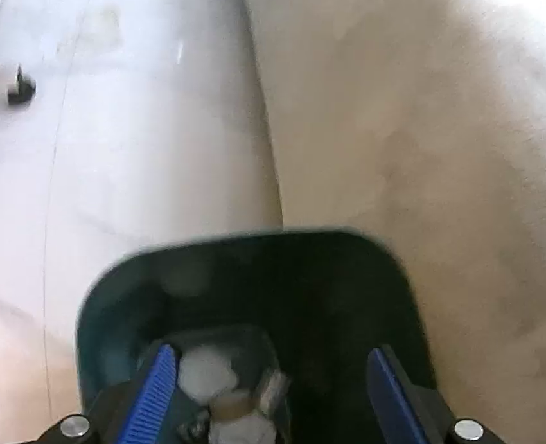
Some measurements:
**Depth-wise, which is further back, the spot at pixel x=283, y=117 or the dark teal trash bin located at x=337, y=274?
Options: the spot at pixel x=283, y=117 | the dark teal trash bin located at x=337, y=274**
the spot at pixel x=283, y=117

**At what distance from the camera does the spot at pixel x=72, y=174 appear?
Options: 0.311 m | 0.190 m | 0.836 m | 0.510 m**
0.510 m

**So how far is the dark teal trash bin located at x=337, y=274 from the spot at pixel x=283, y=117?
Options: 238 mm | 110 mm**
238 mm

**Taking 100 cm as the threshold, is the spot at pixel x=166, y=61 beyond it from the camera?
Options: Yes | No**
No

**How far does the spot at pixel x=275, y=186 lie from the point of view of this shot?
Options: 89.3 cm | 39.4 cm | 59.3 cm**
59.3 cm

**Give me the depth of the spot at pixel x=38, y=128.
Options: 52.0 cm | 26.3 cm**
52.0 cm

